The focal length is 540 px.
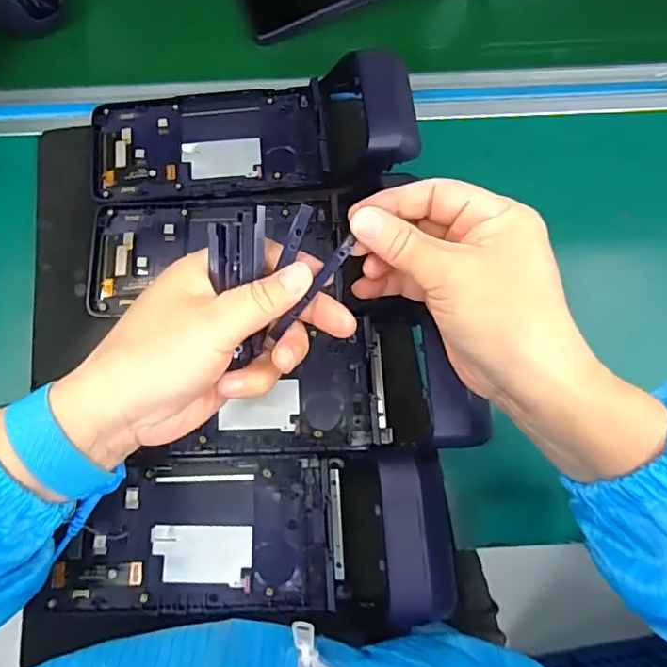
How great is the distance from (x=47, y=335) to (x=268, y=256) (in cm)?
17.4

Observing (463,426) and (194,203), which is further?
(194,203)

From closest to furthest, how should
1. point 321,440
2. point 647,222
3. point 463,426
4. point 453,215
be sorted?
point 453,215 → point 463,426 → point 321,440 → point 647,222

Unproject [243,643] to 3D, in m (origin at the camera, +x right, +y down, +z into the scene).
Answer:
(-0.043, 0.142, 0.261)

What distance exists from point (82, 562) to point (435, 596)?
191 millimetres

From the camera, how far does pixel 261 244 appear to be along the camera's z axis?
254 mm

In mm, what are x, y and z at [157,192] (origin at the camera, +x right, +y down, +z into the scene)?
(-123, -98, 355)

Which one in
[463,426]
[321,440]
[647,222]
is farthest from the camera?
[647,222]

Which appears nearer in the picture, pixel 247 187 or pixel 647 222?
pixel 247 187

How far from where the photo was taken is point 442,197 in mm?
252

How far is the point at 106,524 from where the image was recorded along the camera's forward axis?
0.308 meters

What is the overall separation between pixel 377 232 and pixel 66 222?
0.229 metres

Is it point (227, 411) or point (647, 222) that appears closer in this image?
point (227, 411)

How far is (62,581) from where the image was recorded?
303mm

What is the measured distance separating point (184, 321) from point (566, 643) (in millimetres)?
1146

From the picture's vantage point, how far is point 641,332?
45.4 cm

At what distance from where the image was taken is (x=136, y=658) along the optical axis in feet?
0.824

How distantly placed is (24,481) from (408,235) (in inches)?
7.71

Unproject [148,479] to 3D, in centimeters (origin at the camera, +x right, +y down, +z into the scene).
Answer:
(-11.0, 8.5, 31.7)

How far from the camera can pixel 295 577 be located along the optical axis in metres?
0.312

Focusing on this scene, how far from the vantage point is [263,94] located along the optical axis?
0.377 metres

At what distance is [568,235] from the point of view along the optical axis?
1.589ft

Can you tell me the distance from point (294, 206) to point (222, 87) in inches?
4.61
